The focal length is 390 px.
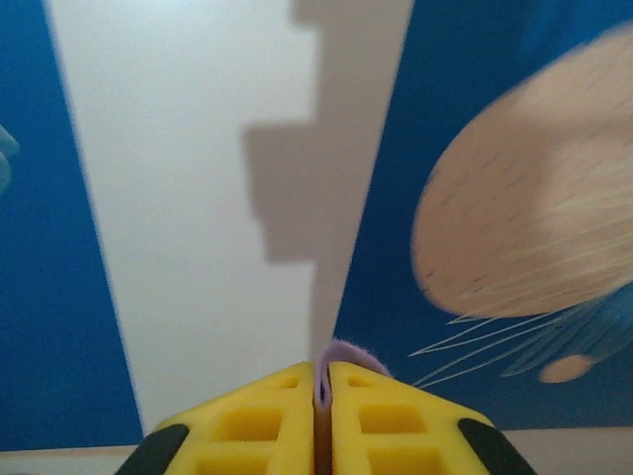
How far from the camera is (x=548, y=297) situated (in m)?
0.24

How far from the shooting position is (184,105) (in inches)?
5.89

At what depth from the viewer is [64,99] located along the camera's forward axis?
14.4cm

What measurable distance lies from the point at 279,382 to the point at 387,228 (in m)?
0.13

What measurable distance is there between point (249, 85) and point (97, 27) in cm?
5.4

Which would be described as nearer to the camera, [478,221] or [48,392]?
[478,221]

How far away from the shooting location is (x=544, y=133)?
0.565 feet

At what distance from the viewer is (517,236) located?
206mm

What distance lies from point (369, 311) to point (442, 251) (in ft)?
0.18

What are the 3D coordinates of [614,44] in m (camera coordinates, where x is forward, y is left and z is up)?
(0.153, -0.118, 0.076)

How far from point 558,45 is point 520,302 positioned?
0.485 ft

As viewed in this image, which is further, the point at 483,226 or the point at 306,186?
the point at 483,226

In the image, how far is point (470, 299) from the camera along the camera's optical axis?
0.23 meters

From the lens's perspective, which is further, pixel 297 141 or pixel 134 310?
pixel 134 310

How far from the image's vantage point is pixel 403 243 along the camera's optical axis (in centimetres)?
20.2

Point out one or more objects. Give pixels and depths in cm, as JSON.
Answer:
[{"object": "tan disc", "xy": [524, 189], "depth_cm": 18.9}]

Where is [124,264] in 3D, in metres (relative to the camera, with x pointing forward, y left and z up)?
(0.191, 0.095, -0.014)

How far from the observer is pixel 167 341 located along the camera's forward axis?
226mm
